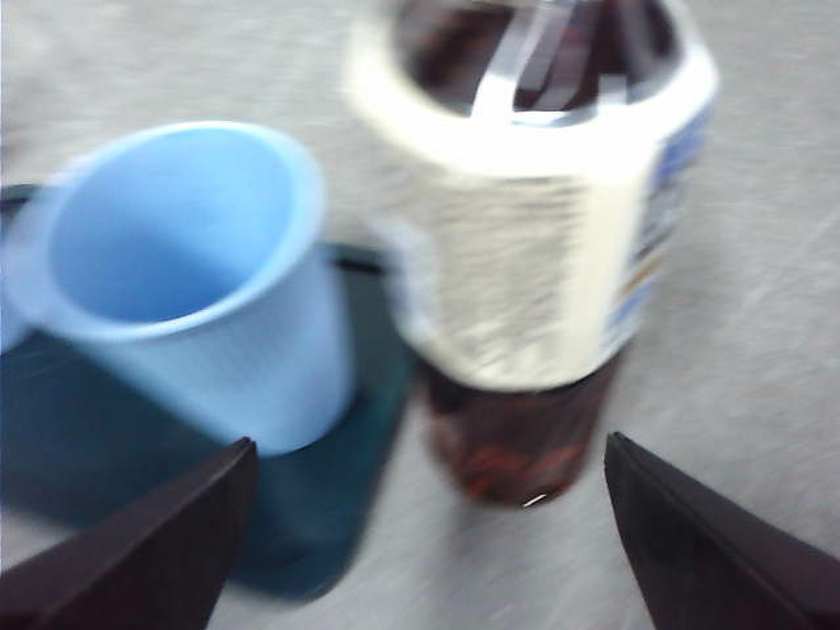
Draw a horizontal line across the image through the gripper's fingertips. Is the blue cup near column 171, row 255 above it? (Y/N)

Y.

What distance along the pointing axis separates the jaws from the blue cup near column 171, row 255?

~4.1 inches.

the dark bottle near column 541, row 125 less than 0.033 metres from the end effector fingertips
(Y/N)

N.

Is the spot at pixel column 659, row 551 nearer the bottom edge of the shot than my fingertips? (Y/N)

Y.

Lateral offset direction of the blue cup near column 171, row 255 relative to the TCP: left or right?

Left.

